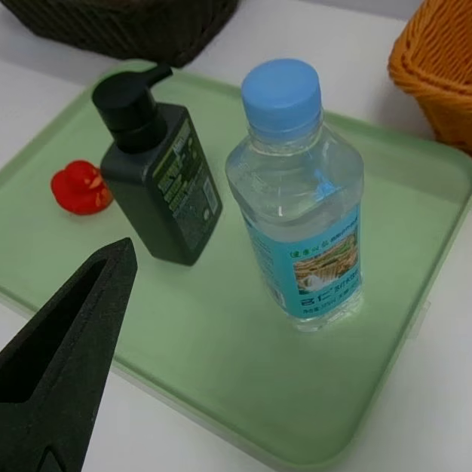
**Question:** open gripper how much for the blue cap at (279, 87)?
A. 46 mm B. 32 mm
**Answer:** B

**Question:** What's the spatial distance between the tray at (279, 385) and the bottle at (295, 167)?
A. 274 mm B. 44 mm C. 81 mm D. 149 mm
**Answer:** D

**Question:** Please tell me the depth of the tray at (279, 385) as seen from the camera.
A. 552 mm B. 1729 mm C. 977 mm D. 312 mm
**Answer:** D

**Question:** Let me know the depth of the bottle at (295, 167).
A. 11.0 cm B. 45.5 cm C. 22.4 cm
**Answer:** C

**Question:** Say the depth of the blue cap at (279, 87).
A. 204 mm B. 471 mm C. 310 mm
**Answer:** A

